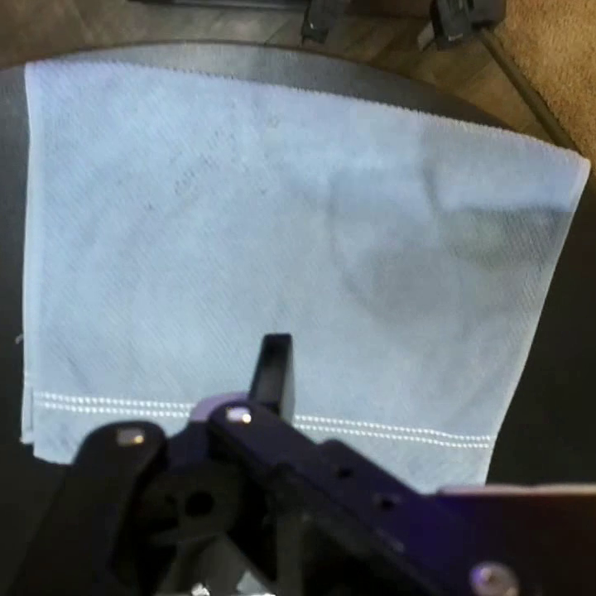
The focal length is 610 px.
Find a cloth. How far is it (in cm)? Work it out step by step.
Location: (187, 241)
Edges: (24, 244), (549, 284)
Size in the image = √((549 - 24)² + (284 - 244)²) = 527 px
True size ≈ 43.2 cm
Distance from the camera = focal length · true size / size in the image = 610 · 43.2 / 527 = 50.0 cm
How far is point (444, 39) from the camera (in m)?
0.507
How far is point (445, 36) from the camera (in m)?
0.503
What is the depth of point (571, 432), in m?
0.567
